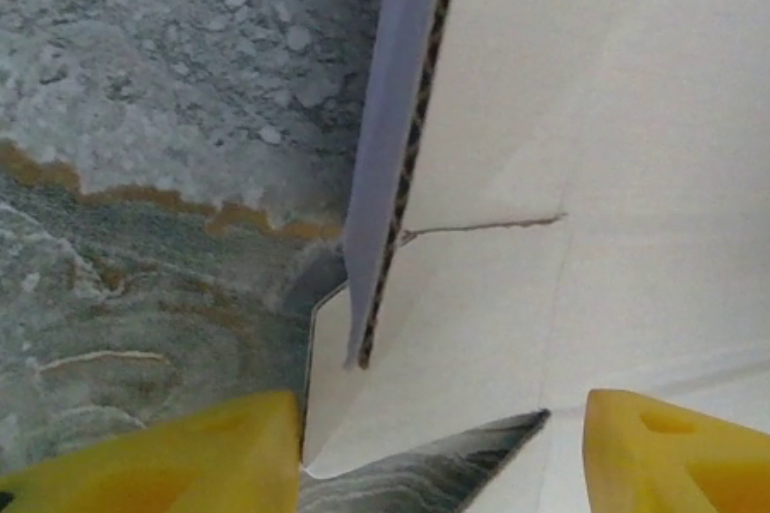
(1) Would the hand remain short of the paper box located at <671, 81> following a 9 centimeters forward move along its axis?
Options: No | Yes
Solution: No
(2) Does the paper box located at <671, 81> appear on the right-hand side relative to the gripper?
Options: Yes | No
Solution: Yes
